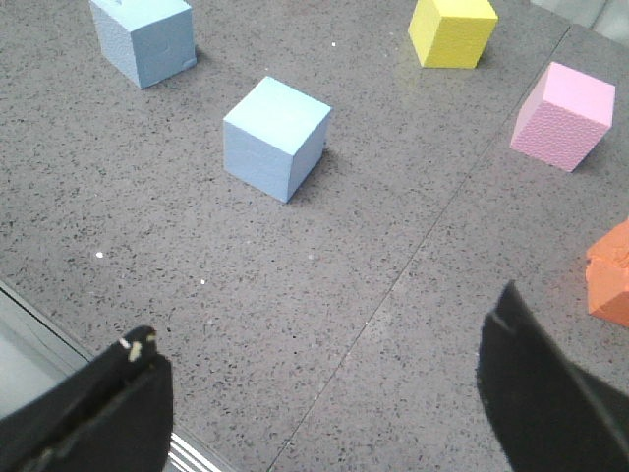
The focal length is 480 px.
1. Compared with the rough block at pixel (607,256), does the yellow cube at pixel (448,29) have more room between it and the photo's top edge?
No.
2. To come at the yellow cube at pixel (448,29) from its side facing away from the gripper, should you approach it from its right or left, in the camera's view?
Right.
3. If someone said the camera shows the yellow cube at pixel (448,29) on the gripper's left, would you agree or disagree?
Disagree.
4. If the photo is cropped starting at the upper edge, would the rough block at pixel (607,256) be removed before the yellow cube at pixel (448,29)?
No.
5. To bring the rough block at pixel (607,256) toward the smooth blue block at pixel (144,34), should the gripper drag it leftward in the image?
Yes.
6. The arm must reach the rough block at pixel (607,256), starting from the smooth blue block at pixel (144,34); which direction across the image is that, left or right?
Right.
